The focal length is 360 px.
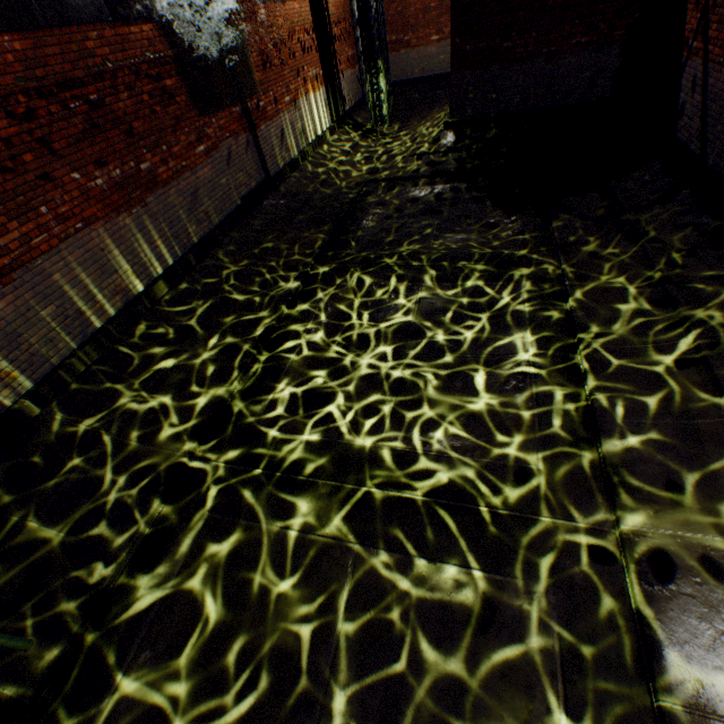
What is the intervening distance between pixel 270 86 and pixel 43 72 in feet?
22.2

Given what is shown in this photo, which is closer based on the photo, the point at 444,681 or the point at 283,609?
the point at 444,681

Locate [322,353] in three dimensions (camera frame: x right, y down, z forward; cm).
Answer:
(-68, -15, 630)

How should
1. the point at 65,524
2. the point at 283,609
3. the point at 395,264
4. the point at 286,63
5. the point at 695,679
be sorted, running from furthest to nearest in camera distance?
the point at 286,63, the point at 395,264, the point at 65,524, the point at 283,609, the point at 695,679

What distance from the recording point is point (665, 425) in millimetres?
3996

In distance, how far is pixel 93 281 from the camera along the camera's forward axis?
588cm

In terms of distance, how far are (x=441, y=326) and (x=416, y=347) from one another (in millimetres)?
678

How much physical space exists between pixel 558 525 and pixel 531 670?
48.9 inches

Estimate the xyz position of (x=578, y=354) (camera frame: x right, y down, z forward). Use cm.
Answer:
(307, -10, 513)

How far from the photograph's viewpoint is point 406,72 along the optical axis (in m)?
19.2

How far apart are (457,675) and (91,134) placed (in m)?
8.49

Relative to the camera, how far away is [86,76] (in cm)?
559

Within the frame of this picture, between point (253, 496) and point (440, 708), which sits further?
point (253, 496)

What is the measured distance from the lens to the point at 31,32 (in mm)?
4891

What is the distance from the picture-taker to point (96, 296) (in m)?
5.95

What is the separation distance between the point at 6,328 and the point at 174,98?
5.43 m

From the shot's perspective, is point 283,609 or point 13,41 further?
point 13,41

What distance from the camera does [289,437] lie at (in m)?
5.00

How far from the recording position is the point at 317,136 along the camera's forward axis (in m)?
13.3

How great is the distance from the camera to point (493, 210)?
912cm

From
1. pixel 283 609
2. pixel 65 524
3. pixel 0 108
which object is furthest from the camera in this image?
pixel 0 108

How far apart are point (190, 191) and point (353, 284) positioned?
4019 mm

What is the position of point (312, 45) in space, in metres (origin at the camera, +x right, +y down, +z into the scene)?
(-1.71, -10.99, 12.58)
